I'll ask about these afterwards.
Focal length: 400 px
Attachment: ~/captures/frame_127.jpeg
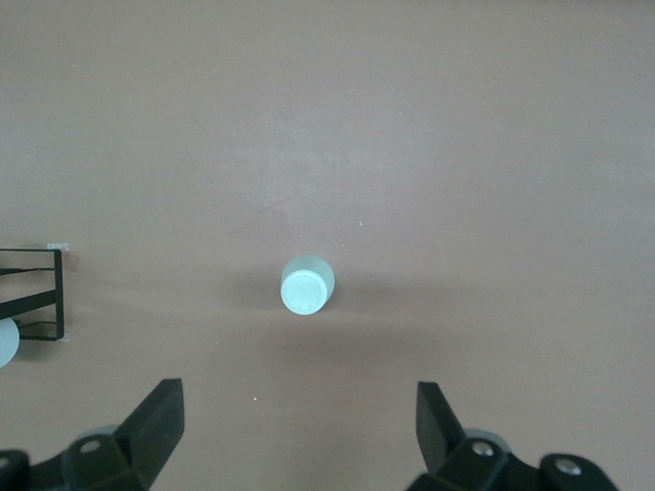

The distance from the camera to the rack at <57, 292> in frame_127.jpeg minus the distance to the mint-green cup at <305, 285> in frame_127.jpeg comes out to 9 cm.
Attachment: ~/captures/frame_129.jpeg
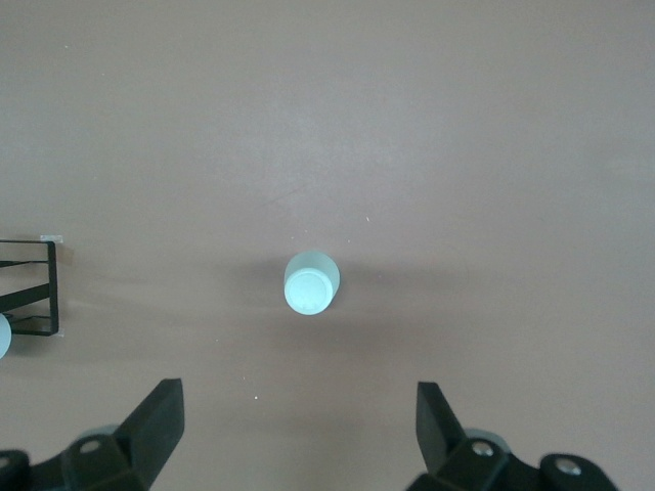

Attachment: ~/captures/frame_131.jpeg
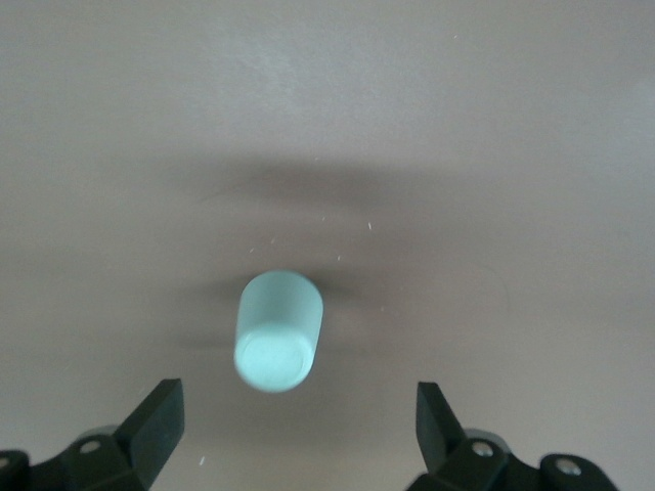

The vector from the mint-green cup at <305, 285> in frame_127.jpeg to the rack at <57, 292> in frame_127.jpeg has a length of 37 cm.
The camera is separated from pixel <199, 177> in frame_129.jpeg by 53 cm.
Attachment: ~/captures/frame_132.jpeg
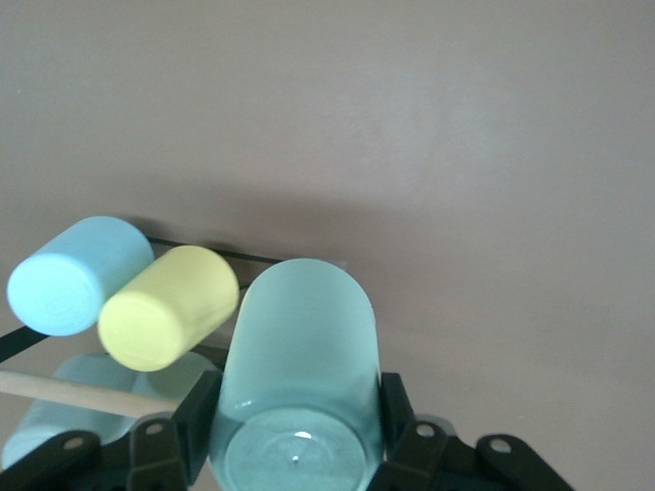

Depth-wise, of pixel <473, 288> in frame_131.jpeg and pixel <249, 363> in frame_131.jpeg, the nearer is pixel <249, 363> in frame_131.jpeg.
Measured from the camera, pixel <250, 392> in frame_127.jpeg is 58 cm away.
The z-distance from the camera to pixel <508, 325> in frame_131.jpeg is 38 cm.
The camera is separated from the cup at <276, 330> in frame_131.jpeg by 27 cm.
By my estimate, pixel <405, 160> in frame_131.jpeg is 33 cm from the camera.
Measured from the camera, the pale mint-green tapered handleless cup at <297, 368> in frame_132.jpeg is 13 cm away.
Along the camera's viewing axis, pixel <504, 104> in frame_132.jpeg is 36 cm out.
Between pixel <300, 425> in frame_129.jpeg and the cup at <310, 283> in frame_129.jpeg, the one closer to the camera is the cup at <310, 283> in frame_129.jpeg.
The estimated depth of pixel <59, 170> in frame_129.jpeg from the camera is 53 cm.
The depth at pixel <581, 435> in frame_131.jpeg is 43 cm.
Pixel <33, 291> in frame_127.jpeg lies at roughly 57 cm from the camera.
